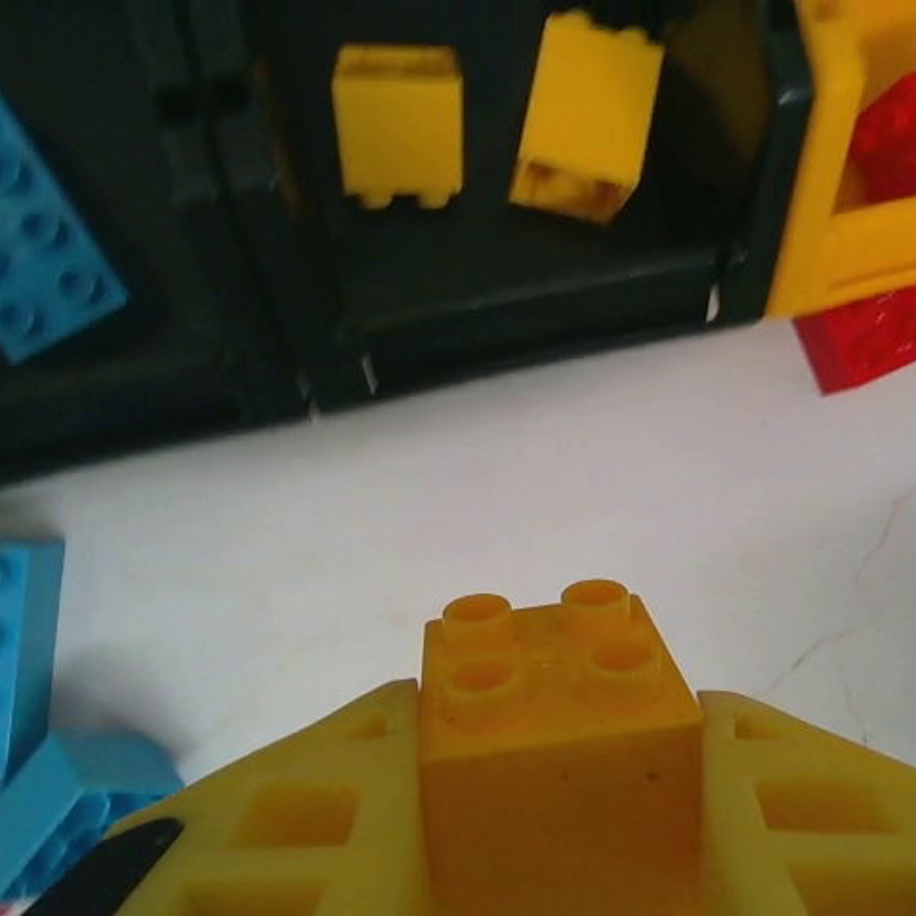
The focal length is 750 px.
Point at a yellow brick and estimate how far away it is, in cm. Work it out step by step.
Position in the image: (560, 716)
Opposite edges: (420, 749), (699, 749)
Size in pixels = 699 - 420 = 279 px
Real size: about 2.8 cm
Distance from the camera = focal length * real size / size in pixels = 750 * 2.8 / 279 = 7.5 cm
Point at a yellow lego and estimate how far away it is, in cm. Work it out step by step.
Position in the image: (397, 96)
Opposite edges: (397, 46), (397, 193)
Size in pixels = 193 - 46 = 147 px
Real size: about 3.7 cm
Distance from the camera = focal length * real size / size in pixels = 750 * 3.7 / 147 = 18.9 cm
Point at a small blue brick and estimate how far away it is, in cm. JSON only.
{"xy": [84, 781], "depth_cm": 17.1}
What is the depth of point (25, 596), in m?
0.184
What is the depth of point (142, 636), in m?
0.205
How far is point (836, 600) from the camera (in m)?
0.236
